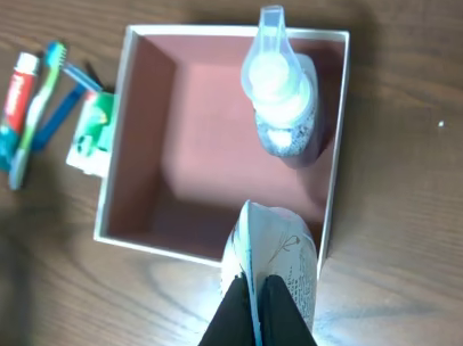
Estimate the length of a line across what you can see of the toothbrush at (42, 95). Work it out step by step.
Actual span: about 18.6 cm
Endpoints: (14, 189), (59, 42)
Apparent span = sqrt((59 - 14)^2 + (189 - 42)^2) = 154 px
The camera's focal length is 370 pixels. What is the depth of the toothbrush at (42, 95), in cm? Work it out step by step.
Distance = focal length * actual span / apparent span = 370 * 18.6 / 154 = 44.7 cm
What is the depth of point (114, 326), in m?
0.405
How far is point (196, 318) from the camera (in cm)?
38.3
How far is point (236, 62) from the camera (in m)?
0.379
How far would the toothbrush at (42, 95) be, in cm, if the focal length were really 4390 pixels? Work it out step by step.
Distance = focal length * actual span / apparent span = 4390 * 18.6 / 154 = 530.2 cm
